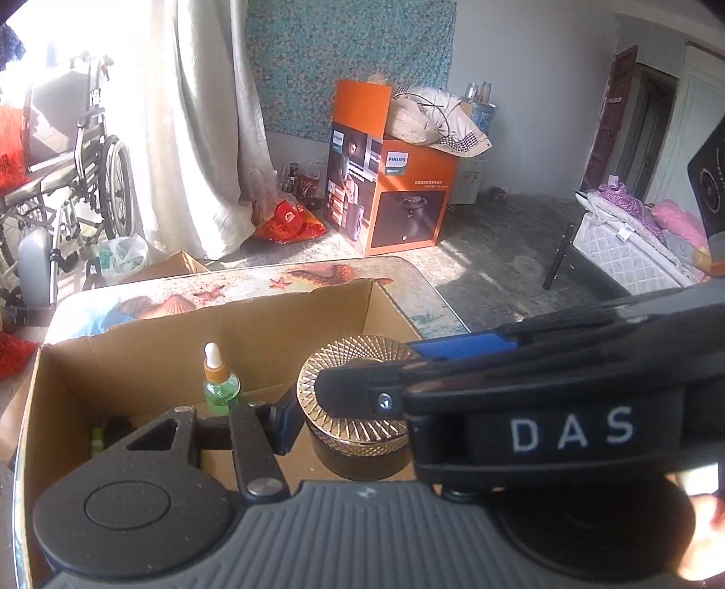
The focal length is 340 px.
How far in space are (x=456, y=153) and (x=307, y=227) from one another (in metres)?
0.75

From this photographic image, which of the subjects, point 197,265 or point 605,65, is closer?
point 197,265

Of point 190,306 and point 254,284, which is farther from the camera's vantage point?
point 254,284

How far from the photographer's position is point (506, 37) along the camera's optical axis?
170.0cm

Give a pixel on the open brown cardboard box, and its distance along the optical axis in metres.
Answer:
(136,362), 0.252 metres

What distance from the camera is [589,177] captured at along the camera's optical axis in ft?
9.24

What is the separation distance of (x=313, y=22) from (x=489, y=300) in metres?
1.68

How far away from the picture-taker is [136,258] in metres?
1.02

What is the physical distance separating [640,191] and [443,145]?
3.83m

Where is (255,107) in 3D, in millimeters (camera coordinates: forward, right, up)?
(1031, -396, 735)

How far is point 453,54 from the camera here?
5.547 ft

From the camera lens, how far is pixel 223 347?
11.44 inches

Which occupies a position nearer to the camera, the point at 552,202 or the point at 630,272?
the point at 630,272

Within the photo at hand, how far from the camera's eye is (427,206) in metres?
1.49

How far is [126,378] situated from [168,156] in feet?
3.43

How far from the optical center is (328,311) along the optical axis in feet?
1.05

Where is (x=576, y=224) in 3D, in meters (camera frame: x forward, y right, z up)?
(1.325, 0.984, 0.394)

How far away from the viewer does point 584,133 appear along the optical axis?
2590 mm

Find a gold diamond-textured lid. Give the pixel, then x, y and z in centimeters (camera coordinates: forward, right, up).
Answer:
[353, 430], at (11.5, -0.4, -4.2)
